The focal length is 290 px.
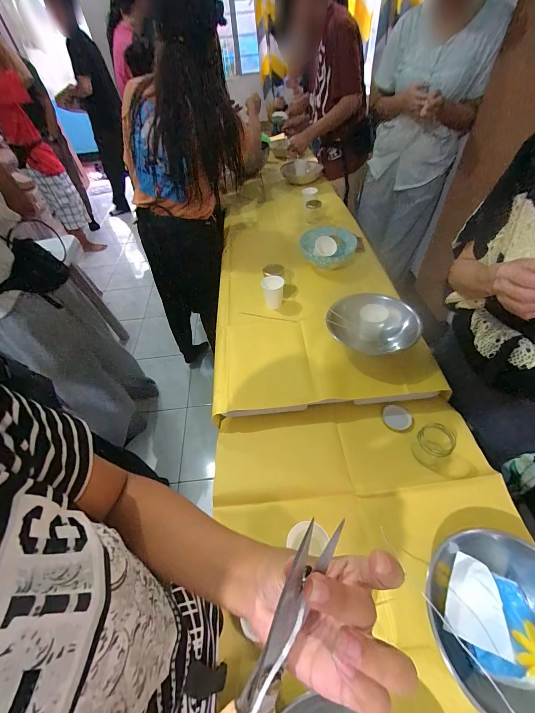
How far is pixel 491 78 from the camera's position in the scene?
3.632ft

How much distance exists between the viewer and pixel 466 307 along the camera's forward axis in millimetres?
649

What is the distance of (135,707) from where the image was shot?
0.188 meters

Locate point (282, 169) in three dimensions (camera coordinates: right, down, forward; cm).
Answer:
(9.1, -114.6, 175.9)

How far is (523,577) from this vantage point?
434 mm

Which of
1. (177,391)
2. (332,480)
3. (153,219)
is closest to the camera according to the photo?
(332,480)

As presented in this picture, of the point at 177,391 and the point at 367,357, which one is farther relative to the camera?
the point at 177,391

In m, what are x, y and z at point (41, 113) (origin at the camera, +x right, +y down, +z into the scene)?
(-1.450, -1.559, 1.841)

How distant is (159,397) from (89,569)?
5.146 ft

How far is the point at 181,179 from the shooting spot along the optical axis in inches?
36.41

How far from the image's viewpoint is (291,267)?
111.9 centimetres

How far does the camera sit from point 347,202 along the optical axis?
169.2 centimetres

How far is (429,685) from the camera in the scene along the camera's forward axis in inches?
17.33

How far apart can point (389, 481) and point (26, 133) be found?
8.650ft

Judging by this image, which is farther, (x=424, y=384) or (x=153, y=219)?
(x=153, y=219)

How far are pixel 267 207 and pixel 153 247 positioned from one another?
2.017ft

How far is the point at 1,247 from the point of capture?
75.1cm

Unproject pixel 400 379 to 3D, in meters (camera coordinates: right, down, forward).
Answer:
(0.334, 0.058, 0.719)

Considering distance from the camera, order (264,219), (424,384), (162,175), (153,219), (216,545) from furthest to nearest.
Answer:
1. (264,219)
2. (153,219)
3. (162,175)
4. (424,384)
5. (216,545)

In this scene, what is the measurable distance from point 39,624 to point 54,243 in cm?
180.2

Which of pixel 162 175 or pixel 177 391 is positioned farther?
pixel 177 391

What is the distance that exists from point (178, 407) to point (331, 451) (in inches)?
43.27

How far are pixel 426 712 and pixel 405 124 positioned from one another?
1807 mm
